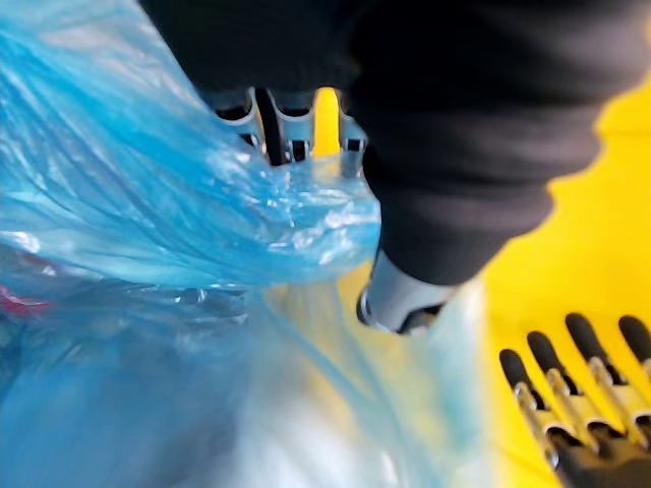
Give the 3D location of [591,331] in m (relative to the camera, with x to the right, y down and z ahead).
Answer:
(0.143, 0.045, 0.171)

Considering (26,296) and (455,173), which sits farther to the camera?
(26,296)

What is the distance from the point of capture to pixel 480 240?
0.065m

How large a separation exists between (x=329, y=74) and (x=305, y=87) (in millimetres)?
11

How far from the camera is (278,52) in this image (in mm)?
63

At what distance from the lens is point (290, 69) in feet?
0.221

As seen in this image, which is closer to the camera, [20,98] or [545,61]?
[545,61]

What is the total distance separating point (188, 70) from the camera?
71mm

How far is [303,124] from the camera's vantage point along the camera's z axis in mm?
126

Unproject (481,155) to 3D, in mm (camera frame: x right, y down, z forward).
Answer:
(25, -17, 53)

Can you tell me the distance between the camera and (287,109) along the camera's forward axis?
118mm

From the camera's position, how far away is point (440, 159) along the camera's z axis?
0.055 m

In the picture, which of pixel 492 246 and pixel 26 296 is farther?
pixel 26 296

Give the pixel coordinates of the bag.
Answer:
[154, 202]

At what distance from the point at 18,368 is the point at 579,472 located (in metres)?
0.303

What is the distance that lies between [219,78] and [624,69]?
78 mm

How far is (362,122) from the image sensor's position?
0.061m

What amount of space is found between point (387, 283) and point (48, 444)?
194 mm
